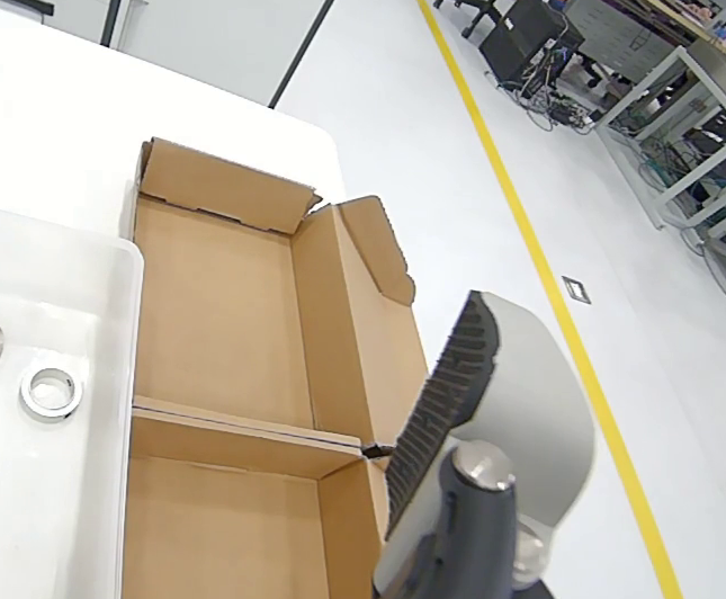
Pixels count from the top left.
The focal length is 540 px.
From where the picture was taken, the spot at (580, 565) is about 167.6 cm away.
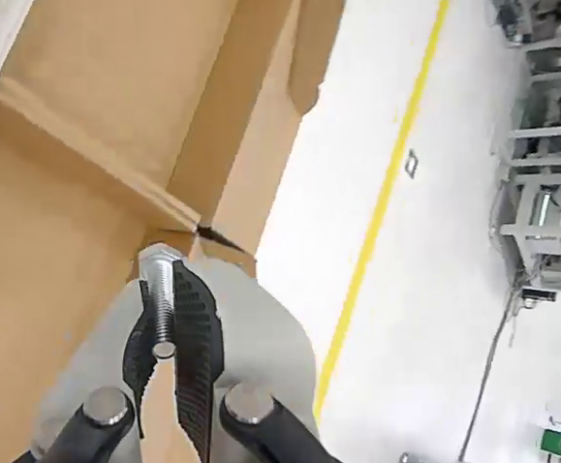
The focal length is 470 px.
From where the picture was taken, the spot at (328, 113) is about 199.1 cm away.
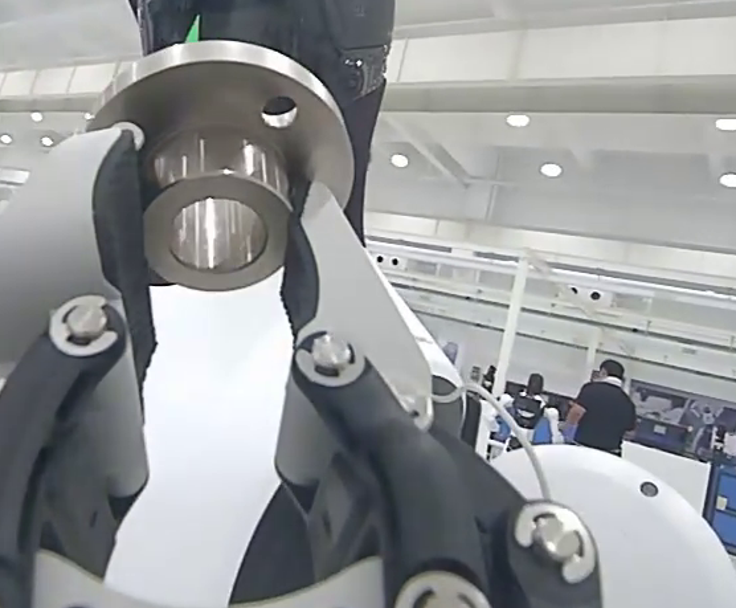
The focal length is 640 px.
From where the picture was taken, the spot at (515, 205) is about 902.8 cm away.
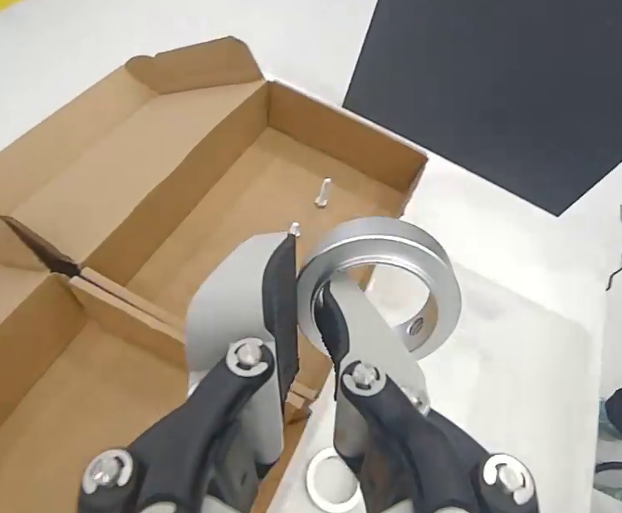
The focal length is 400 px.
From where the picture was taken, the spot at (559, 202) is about 116.8 cm away.
